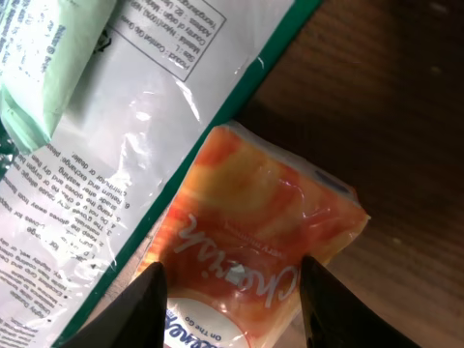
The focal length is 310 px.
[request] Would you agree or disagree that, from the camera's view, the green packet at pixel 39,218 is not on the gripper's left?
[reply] Disagree
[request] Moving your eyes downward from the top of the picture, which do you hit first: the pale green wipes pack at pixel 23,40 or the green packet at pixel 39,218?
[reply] The pale green wipes pack
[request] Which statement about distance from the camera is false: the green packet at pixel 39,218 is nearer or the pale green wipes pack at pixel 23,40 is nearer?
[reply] The green packet is nearer
